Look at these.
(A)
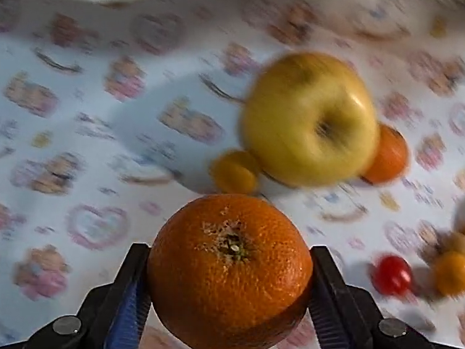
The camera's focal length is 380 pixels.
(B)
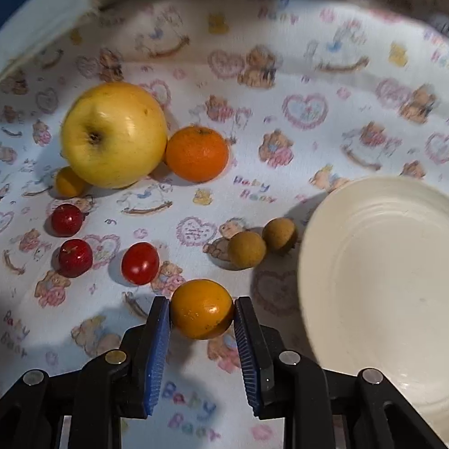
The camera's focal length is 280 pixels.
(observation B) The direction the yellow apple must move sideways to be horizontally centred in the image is right.
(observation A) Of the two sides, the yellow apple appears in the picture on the right.
